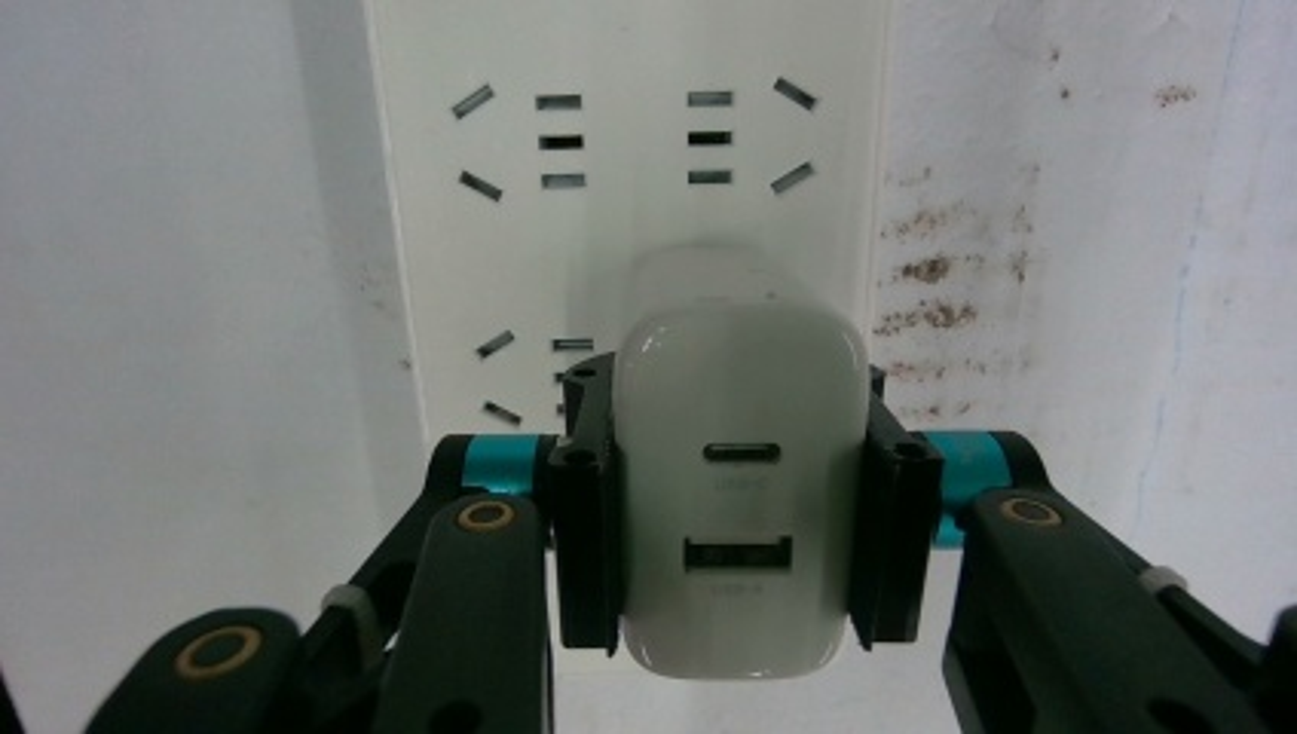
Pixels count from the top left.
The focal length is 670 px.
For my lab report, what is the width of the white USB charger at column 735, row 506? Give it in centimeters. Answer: 3 cm.
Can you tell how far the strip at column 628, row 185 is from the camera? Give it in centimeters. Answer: 11 cm.
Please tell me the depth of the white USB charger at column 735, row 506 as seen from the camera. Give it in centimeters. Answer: 8 cm.
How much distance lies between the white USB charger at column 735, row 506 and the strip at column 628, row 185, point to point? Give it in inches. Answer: 2 in.
